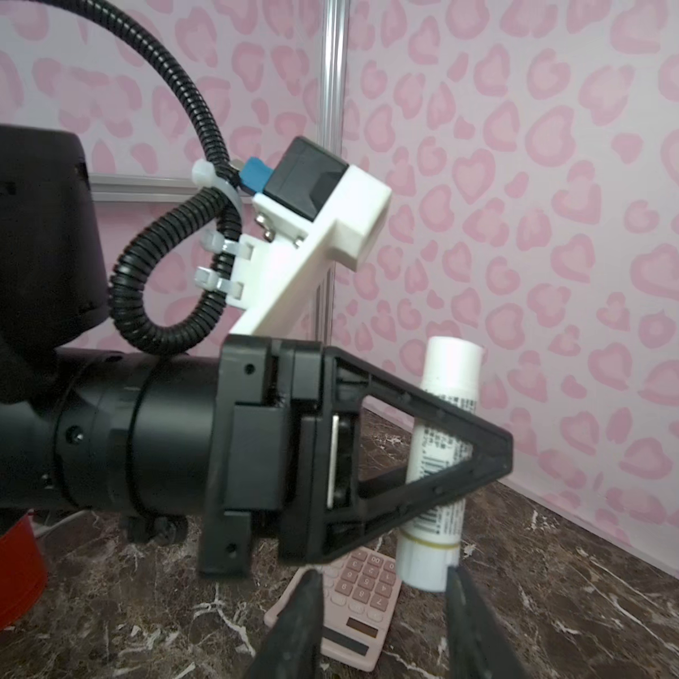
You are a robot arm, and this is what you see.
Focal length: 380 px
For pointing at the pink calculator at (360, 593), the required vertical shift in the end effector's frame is down.
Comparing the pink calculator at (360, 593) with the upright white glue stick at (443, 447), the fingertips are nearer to the upright white glue stick.
